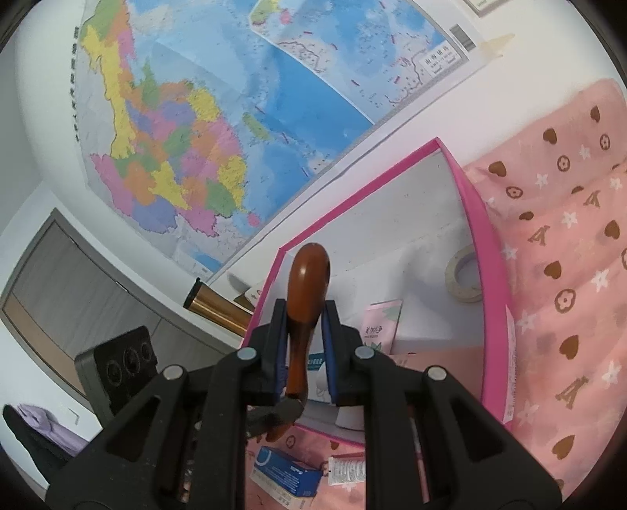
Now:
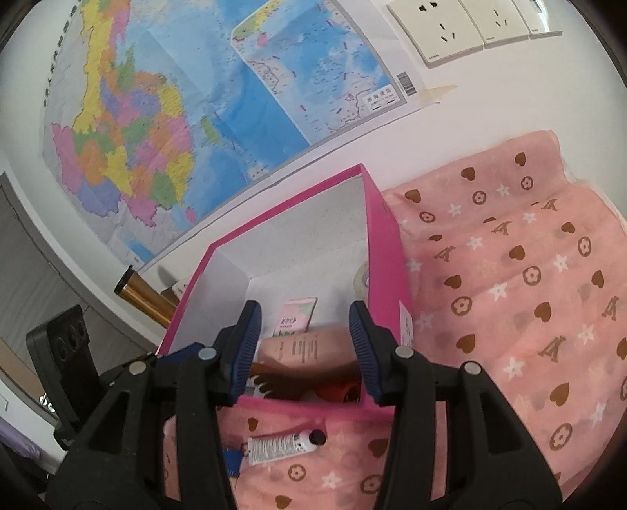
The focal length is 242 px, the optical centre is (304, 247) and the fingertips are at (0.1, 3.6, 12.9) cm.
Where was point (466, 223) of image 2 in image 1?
[555, 195]
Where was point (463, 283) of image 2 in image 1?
[563, 271]
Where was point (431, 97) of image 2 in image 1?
[492, 51]
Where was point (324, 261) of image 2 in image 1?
[407, 254]
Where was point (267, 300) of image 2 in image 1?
[348, 304]
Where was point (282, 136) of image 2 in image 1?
[339, 119]
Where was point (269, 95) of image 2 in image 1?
[313, 75]
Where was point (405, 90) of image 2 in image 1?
[463, 45]
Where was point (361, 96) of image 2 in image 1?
[417, 59]
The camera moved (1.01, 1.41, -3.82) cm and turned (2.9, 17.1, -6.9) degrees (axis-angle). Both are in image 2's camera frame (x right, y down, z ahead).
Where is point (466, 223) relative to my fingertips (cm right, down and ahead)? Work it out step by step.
Match in image 1: (555, 195)
Lens distortion: too large to triangulate
Depth by eye ≈ 25.1 cm
Right of the camera ≈ 20.2 cm
Down from the camera ≈ -3.1 cm
From the fingertips = (right, down, depth) - fingertips = (20.2, -3.1, 25.1) - (0.1, 3.6, 12.9) = (20.1, -6.7, 12.2) cm
Would the fingertips close on that exact spot? no
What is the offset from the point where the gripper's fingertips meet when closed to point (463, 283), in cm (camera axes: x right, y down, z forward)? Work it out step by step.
Match in image 1: (563, 271)
Lens distortion: too large to triangulate
Depth by eye ≈ 20.2 cm
Right of the camera ≈ 15.8 cm
Down from the camera ≈ 3.6 cm
From the fingertips = (right, down, depth) - fingertips = (15.8, 3.6, 20.2) - (0.1, 3.6, 12.9) = (15.7, 0.0, 7.3) cm
Would the fingertips close on that exact spot? no
